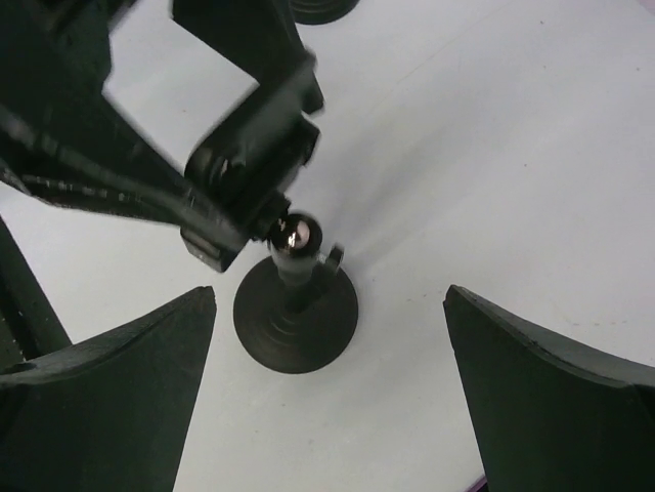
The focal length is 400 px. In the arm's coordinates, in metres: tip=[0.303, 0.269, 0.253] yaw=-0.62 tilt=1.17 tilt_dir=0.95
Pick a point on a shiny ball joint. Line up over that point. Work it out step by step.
Shiny ball joint: pixel (294, 236)
Spot straight below the gripper: (335, 335)
Error right in the picture ≈ -0.018 m
Error up in the picture ≈ 0.035 m
Picture right, in the arm's axes = (cos(yaw), sin(yaw)) = (cos(-0.62), sin(-0.62)) = (0.814, -0.581)
Picture up, in the arm's axes = (-sin(yaw), cos(yaw)) = (0.581, 0.814)
Move = error right × picture right + error up × picture up = -0.018 × (0.814, -0.581) + 0.035 × (0.581, 0.814) = (0.006, 0.039) m
New position = tip + move = (0.303, 0.269) + (0.006, 0.039) = (0.309, 0.308) m
Distance to move = √(0.006² + 0.039²) = 0.039 m
Lined up before the move (within 0.02 m)? 0.039 ≥ 0.02, so no
